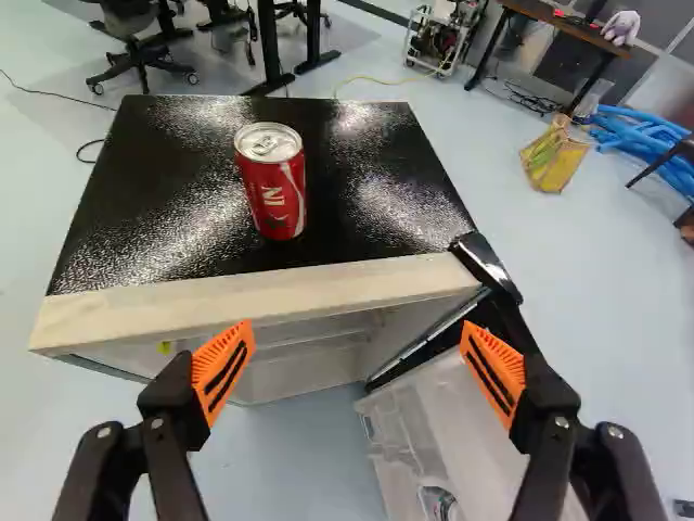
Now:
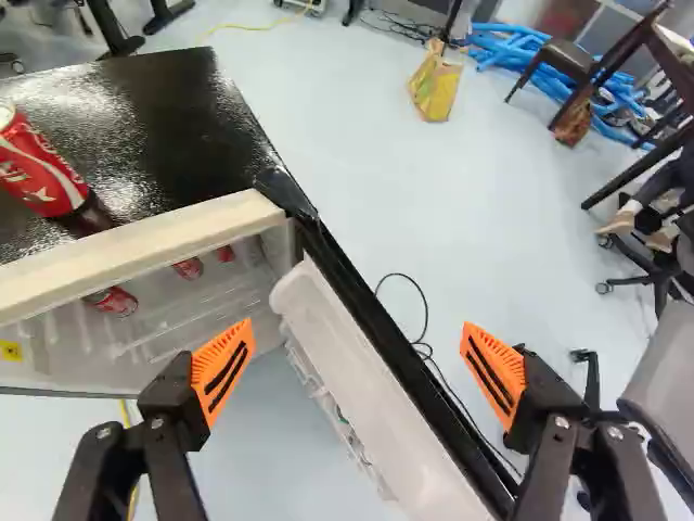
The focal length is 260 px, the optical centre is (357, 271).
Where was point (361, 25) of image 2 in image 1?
[482, 91]
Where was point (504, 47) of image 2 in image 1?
[632, 132]
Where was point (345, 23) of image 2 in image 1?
[467, 88]
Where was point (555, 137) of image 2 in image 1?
[682, 236]
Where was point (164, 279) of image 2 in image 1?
hidden
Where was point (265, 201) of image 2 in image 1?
[463, 268]
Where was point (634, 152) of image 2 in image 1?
out of view
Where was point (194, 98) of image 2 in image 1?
[394, 149]
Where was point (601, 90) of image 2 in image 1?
out of view
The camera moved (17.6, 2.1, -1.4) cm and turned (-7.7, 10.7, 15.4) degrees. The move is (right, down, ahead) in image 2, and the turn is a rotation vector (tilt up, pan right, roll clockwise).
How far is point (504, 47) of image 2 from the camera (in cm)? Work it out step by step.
Match in image 1: (632, 132)
Lens distortion: too large to triangulate
Estimated depth ~ 231.6 cm
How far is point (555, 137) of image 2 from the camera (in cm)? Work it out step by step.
Match in image 1: (682, 236)
Lens distortion: too large to triangulate
Estimated depth ~ 214.5 cm
